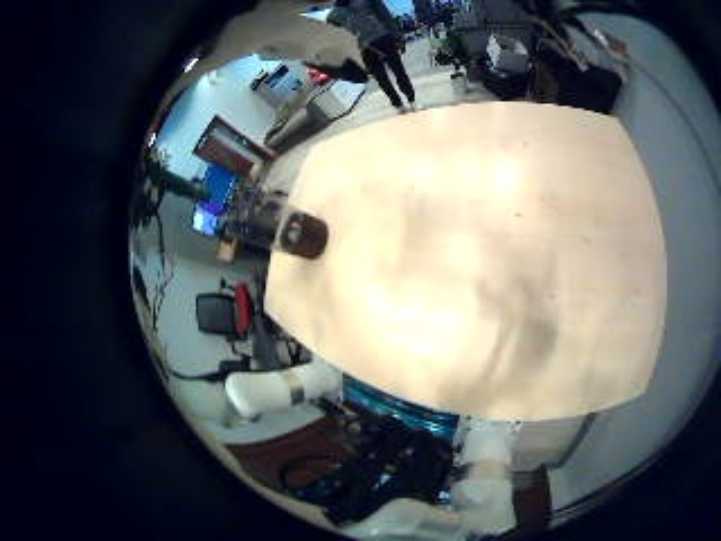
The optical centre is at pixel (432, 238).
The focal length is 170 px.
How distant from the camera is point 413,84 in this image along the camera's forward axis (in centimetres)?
181.1

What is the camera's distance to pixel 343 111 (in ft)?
6.493

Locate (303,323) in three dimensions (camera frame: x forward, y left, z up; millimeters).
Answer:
(376, 375, -245)

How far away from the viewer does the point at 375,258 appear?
35.9cm

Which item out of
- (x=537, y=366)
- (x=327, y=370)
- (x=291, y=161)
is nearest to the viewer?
(x=537, y=366)

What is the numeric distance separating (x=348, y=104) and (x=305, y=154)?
1.029 meters

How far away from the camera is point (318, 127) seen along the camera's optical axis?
7.174 ft

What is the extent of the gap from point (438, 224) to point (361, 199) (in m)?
0.228

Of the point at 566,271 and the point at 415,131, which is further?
the point at 415,131

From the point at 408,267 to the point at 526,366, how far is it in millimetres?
283

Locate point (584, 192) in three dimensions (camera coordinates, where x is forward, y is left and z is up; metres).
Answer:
(0.263, -0.308, 0.092)

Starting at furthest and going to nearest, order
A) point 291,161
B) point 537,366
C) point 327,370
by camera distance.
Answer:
point 291,161, point 327,370, point 537,366

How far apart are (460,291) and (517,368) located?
0.171 meters

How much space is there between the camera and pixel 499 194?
31.6 centimetres

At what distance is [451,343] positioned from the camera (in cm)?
26.7

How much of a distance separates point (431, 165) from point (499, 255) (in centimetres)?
25.5

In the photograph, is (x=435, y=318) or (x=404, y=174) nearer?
(x=435, y=318)

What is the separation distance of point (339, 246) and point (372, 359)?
0.280 m

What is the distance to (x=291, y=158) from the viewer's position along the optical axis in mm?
2282

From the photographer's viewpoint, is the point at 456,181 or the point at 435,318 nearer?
the point at 435,318

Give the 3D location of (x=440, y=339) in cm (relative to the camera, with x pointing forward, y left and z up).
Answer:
(27.5, -1.3, -18.1)

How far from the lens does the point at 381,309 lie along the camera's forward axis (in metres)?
0.322

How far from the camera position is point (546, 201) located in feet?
0.933
